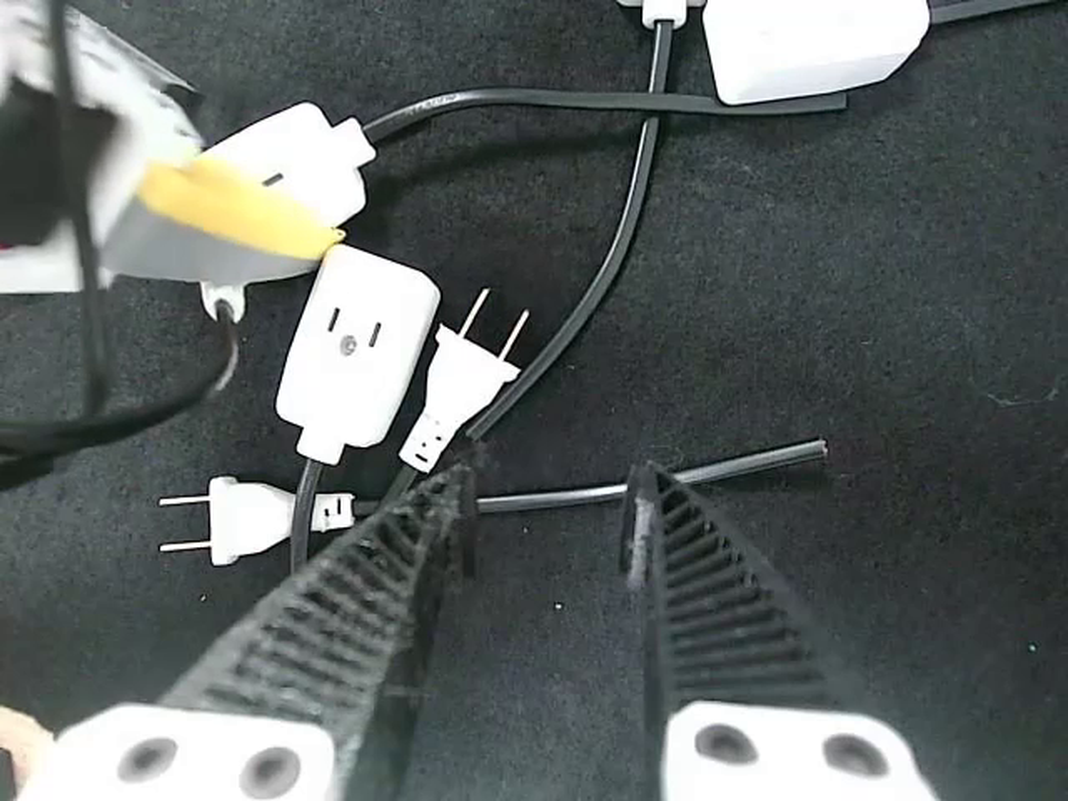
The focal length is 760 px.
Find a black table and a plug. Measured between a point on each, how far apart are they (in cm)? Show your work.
Black table: pixel (901, 302), depth ~ 20.0 cm
Plug: pixel (456, 381), depth ~ 20.2 cm
Difference across the image ~ 11.9 cm
Depth difference = 20.2 - 20.0 = 0.2 cm
Distance = sqrt(difference across the image**2 + depth difference**2) = sqrt(11.9**2 + 0.2**2) = 11.9 cm
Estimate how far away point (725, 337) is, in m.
0.205
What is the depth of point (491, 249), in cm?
21.2
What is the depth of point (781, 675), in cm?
8.5
